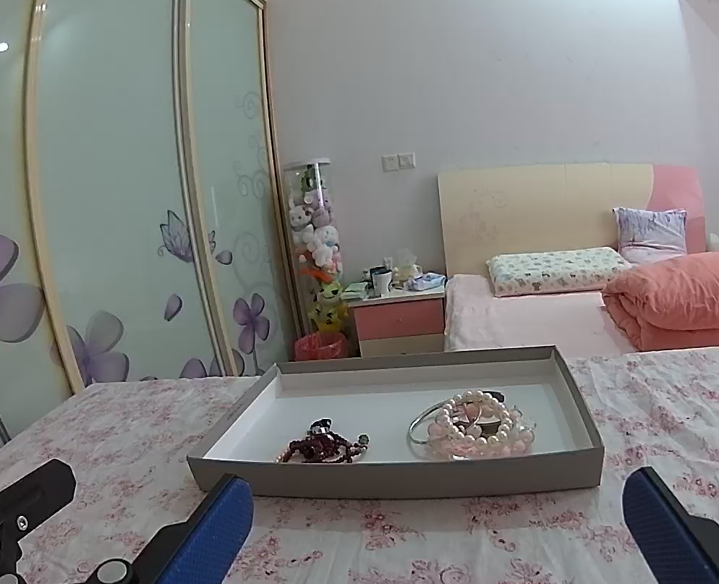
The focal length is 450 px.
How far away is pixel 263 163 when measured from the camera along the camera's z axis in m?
2.346

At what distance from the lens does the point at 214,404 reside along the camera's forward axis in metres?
0.529

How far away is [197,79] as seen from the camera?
1678 mm

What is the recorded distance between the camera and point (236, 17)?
1980 millimetres

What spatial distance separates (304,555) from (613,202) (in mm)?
2347

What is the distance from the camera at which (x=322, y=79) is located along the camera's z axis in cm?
232.2

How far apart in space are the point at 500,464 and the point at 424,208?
85.83 inches

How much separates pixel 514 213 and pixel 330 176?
3.258 ft

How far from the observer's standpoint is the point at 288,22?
228.5 cm

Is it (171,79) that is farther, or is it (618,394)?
(171,79)

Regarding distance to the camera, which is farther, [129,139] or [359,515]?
[129,139]

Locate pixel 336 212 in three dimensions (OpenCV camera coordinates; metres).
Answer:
(-0.133, -0.442, 2.464)

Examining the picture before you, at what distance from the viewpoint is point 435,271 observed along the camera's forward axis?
2410mm

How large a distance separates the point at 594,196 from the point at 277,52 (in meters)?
1.959

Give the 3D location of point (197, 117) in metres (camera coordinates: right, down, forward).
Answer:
(-0.702, -0.740, 1.706)

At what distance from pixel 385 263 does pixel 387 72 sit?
3.508 feet

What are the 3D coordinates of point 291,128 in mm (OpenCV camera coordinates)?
(-407, -929, 2414)

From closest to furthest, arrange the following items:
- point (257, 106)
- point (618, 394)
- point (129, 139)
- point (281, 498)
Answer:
point (281, 498) < point (618, 394) < point (129, 139) < point (257, 106)

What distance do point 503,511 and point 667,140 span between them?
8.365 ft

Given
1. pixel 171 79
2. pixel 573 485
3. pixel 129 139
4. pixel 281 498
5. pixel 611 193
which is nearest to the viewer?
pixel 573 485

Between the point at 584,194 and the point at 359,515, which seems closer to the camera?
the point at 359,515

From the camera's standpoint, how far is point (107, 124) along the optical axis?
120.3 centimetres

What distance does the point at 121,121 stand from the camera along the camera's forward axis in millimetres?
1272
